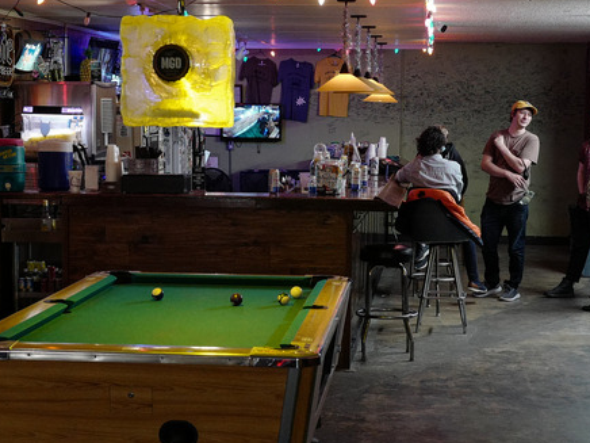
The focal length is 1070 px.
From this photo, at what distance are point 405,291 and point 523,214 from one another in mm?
2857

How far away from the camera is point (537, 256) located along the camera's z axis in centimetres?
1317

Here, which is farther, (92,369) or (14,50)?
(14,50)

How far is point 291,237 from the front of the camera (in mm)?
6707

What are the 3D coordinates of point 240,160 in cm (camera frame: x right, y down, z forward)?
(-79, -87, 1537)

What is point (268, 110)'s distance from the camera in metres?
15.1

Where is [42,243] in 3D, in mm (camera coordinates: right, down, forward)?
(-2054, 176, 8686)

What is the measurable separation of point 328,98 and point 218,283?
9.19 m

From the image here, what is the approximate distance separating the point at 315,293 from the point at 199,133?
448 cm

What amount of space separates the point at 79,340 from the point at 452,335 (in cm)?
483

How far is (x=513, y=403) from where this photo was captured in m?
6.21

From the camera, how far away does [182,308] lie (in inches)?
178

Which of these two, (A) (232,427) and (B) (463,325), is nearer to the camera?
(A) (232,427)

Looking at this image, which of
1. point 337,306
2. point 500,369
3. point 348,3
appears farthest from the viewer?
point 348,3

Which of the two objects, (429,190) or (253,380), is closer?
(253,380)

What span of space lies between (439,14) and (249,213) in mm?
4241

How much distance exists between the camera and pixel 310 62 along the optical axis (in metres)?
15.1

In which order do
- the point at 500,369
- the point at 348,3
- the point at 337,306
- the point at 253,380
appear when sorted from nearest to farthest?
the point at 253,380
the point at 337,306
the point at 500,369
the point at 348,3

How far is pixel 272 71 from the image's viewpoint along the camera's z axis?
593 inches

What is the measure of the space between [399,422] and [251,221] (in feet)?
5.43

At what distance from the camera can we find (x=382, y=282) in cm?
1092

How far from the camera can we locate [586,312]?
9.28 meters

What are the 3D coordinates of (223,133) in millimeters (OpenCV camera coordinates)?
(-1015, -1255, 15292)
